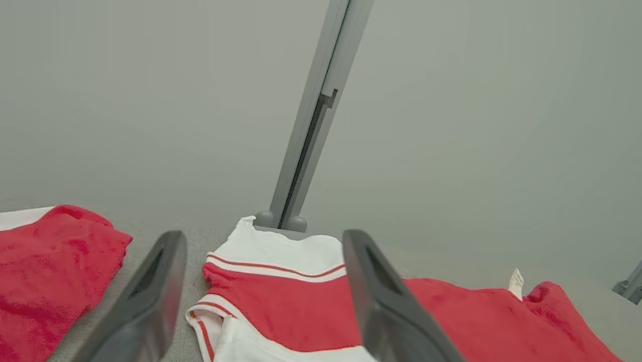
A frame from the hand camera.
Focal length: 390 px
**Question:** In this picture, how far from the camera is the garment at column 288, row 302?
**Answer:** The camera is 12.2 inches from the garment at column 288, row 302.

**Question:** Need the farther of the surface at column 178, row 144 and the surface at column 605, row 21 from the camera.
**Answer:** I think the surface at column 605, row 21.

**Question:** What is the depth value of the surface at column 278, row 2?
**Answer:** Depth: 25.4 inches.

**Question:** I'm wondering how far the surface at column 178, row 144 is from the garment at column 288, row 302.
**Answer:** Somewhere around 18.2 inches.

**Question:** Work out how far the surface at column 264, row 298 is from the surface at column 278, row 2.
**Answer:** Best guess: 20.1 inches.

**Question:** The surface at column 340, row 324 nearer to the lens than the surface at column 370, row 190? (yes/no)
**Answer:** yes

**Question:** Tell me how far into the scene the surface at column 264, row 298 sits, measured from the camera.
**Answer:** Maybe 12.0 inches.

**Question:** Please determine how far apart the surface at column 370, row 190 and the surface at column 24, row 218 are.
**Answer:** Straight line: 25.2 inches.

